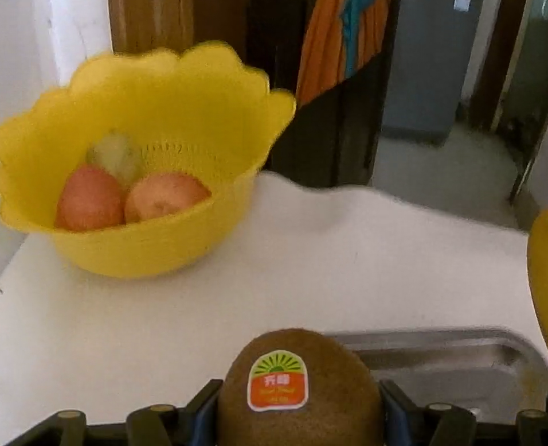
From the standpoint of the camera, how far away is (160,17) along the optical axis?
319mm

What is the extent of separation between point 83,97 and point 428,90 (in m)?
1.57

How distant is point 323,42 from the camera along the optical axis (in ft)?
2.38

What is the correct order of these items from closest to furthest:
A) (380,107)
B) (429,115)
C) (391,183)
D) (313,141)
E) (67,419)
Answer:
(67,419)
(313,141)
(380,107)
(391,183)
(429,115)

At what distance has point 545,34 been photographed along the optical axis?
1.61 m

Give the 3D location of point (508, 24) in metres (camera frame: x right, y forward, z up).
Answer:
(1.112, 1.698, 1.027)

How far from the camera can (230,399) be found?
0.12 metres

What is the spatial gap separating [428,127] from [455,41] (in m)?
0.42

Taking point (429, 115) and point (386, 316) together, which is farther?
point (429, 115)

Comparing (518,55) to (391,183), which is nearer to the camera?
(391,183)

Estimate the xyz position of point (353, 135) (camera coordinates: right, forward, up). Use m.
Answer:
(0.220, 1.162, 0.248)

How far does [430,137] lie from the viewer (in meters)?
1.77

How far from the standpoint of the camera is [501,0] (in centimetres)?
166.3

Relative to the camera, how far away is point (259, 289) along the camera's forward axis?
0.959ft

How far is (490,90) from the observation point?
1938 millimetres

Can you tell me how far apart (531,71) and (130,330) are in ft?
7.17

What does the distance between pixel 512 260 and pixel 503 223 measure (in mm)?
1253
